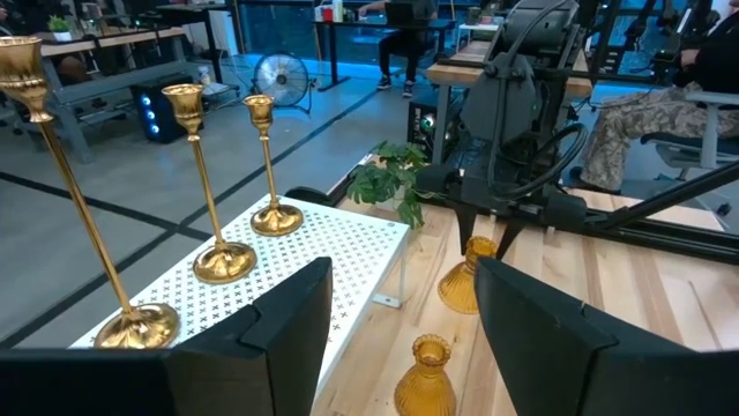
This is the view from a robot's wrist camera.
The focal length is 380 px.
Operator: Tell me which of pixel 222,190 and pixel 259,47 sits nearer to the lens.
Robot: Pixel 222,190 is nearer the lens.
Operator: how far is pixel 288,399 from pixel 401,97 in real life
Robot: Roughly 4.52 m.
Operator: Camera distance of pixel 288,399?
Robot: I'd estimate 0.07 m.
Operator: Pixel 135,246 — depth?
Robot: I'd say 2.07 m.
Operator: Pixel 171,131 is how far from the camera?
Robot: About 3.25 m from the camera.
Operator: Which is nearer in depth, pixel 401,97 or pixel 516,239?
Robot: Pixel 516,239 is the nearer one.
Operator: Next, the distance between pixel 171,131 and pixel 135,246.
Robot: Roughly 1.56 m in a straight line.
